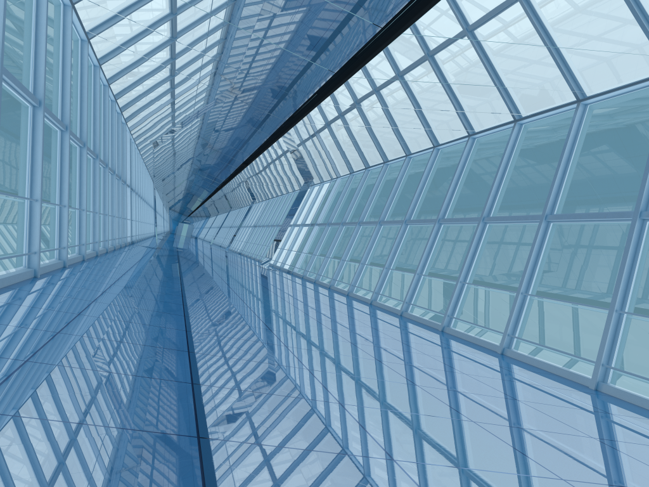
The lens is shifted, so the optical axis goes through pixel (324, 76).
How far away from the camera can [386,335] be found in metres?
7.88

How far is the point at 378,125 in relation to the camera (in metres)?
12.2

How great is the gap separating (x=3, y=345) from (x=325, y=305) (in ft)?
27.3

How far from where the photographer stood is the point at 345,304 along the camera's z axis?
1209 centimetres

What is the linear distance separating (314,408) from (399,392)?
1.21 metres

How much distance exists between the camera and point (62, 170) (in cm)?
924

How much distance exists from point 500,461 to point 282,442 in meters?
1.32

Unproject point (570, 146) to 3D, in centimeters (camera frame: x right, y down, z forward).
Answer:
(443, 126, 969)

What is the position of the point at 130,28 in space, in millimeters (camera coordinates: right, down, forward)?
(-3615, -892, 9984)

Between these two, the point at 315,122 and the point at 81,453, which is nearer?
the point at 81,453

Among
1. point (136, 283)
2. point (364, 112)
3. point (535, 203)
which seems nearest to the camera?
point (136, 283)

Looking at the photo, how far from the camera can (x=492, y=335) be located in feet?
116

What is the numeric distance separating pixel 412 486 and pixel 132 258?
1299 cm

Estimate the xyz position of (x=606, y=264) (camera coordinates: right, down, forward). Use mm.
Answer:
(22103, 14735, 42101)

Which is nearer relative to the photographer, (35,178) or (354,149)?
(35,178)

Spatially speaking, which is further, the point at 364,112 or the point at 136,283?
the point at 364,112

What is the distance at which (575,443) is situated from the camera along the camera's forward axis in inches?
149

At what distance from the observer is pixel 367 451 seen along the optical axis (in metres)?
2.82

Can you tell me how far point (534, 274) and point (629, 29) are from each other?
452cm

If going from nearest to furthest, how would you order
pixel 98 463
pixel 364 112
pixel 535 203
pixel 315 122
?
1. pixel 98 463
2. pixel 364 112
3. pixel 315 122
4. pixel 535 203

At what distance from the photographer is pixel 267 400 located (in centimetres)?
340

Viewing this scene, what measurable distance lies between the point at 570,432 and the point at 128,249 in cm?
1643

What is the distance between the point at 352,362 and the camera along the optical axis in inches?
207
